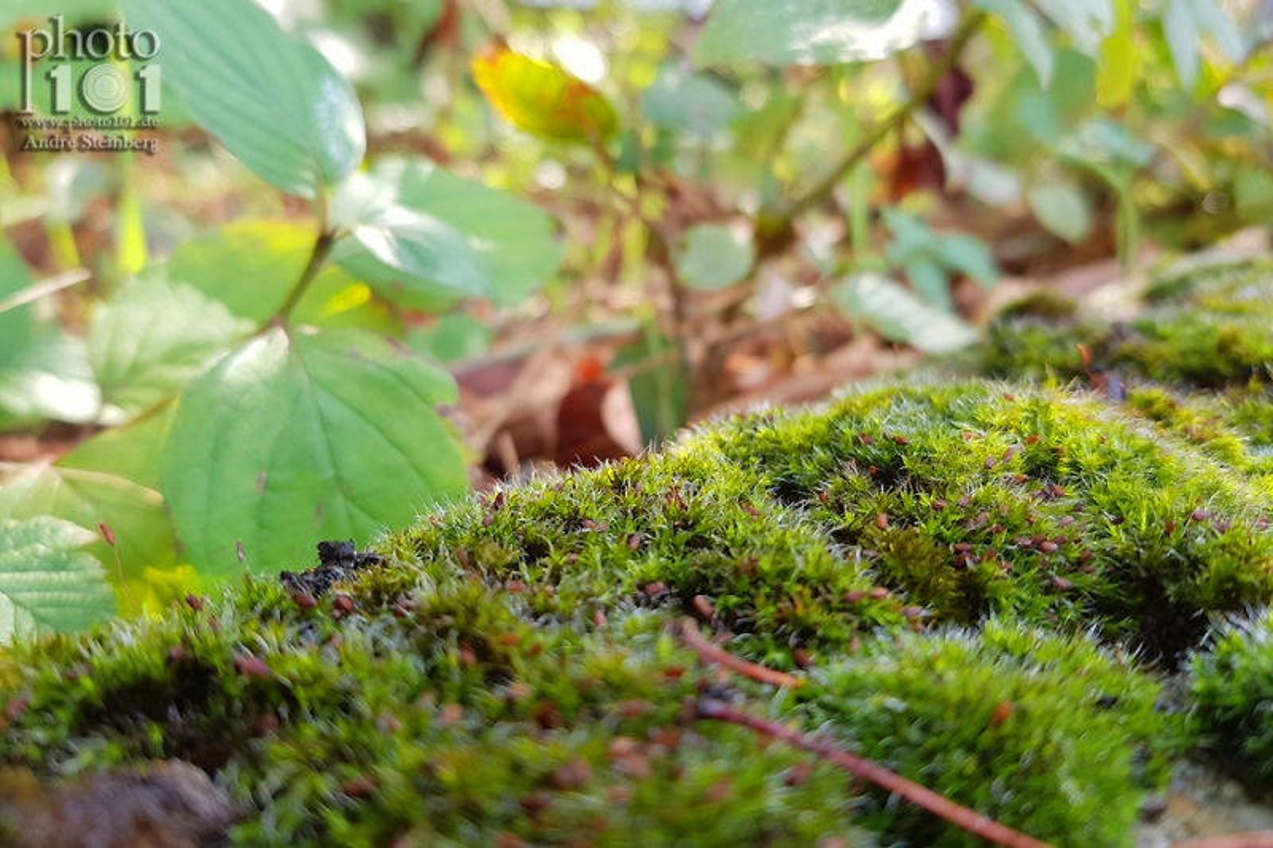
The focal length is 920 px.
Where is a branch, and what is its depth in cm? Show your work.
Location: (888, 121)
Endpoints: (782, 226), (985, 15)
Size in the image = sqrt((985 - 782)^2 + (226 - 15)^2) = 293 px
Physical size: about 7.2 cm
Distance = focal length * physical size / size in the image = 920 * 7.2 / 293 = 22.6 cm
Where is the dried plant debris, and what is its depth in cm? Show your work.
Location: (330, 568)
Endpoints: (287, 587), (369, 551)
Size in the image = sqrt((369 - 287)^2 + (587 - 551)^2) = 90 px
Physical size: about 1.1 cm
Distance = focal length * physical size / size in the image = 920 * 1.1 / 90 = 11.2 cm
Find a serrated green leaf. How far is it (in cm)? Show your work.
Location: (307, 447)
Endpoints: (171, 498), (454, 393)
Size in the image = sqrt((454 - 171)^2 + (498 - 393)^2) = 302 px
Physical size: about 4.6 cm
Distance = focal length * physical size / size in the image = 920 * 4.6 / 302 = 14.0 cm
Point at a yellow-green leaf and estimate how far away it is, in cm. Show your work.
Location: (543, 97)
Endpoints: (473, 64), (615, 132)
Size in the image = sqrt((615 - 473)^2 + (132 - 64)^2) = 157 px
Physical size: about 3.6 cm
Distance = focal length * physical size / size in the image = 920 * 3.6 / 157 = 21.1 cm
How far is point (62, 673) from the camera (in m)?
0.095
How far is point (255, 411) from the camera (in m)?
0.140
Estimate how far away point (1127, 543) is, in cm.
11.5
